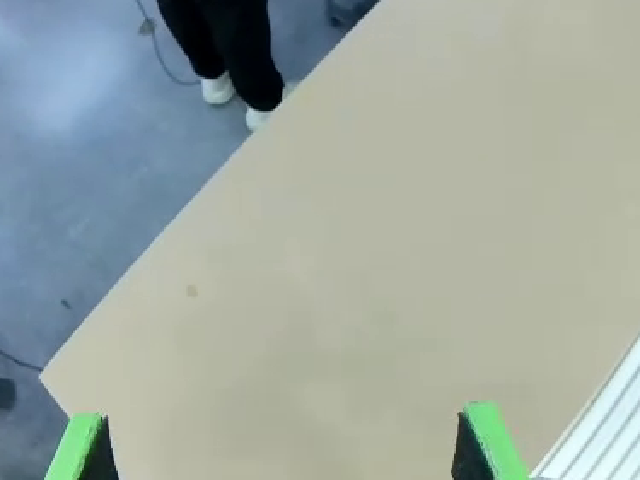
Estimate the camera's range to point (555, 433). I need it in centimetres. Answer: 68.5
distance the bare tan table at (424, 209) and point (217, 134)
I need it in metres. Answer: 1.320
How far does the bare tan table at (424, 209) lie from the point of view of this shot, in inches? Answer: 32.3
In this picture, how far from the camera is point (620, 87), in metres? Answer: 0.825
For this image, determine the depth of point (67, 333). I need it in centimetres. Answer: 187.4
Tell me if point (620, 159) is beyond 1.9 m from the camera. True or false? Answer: false
